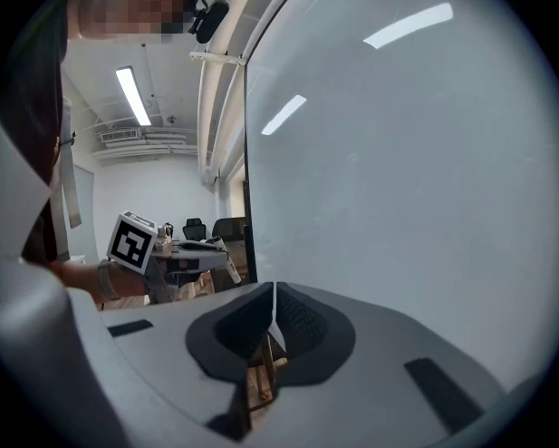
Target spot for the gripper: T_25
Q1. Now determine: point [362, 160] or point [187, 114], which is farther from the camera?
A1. point [187, 114]

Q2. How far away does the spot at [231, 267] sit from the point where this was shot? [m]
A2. approximately 0.247 metres

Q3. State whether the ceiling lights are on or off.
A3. The ceiling light is on.

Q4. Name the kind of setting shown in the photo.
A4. An indoor office or lab room

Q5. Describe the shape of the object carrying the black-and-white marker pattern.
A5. It is shaped like a box with flat, squarish faces.

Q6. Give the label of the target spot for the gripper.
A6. T_25

